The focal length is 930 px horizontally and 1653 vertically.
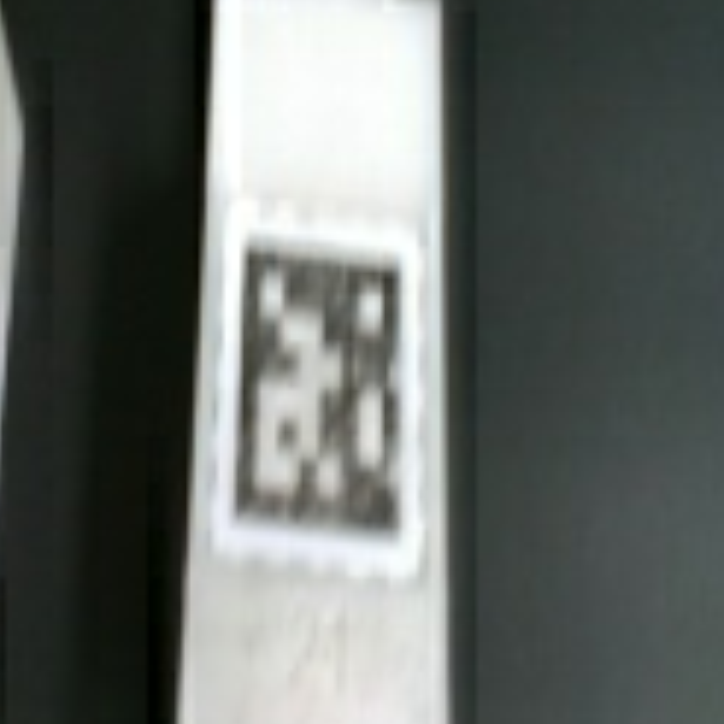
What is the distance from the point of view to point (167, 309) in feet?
0.469

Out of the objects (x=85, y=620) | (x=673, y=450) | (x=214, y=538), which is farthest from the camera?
(x=673, y=450)

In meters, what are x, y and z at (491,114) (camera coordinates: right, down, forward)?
(0.022, -0.024, 0.160)

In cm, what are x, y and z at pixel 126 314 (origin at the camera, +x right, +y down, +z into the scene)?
(-3.6, -0.4, 14.2)

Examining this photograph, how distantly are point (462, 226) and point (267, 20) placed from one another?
0.154 ft

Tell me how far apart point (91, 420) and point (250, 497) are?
0.152 ft

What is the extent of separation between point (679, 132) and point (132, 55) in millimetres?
94

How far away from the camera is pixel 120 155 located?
5.80 inches

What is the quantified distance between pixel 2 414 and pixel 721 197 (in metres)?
0.119

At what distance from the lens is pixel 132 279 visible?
0.470 ft

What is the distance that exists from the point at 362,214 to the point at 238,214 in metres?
0.015

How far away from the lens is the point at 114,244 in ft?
0.472

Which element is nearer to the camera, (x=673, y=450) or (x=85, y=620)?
(x=85, y=620)

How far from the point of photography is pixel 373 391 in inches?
4.15

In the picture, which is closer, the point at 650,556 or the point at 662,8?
the point at 650,556

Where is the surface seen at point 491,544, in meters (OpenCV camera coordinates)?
(0.020, 0.016, 0.143)

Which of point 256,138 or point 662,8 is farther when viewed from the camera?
point 662,8

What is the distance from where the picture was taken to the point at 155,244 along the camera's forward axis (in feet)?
0.476

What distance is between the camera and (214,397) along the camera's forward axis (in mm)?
103

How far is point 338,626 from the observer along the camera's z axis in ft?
0.324

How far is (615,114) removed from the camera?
0.163 metres

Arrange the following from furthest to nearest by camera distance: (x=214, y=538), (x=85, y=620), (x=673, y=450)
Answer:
(x=673, y=450), (x=85, y=620), (x=214, y=538)
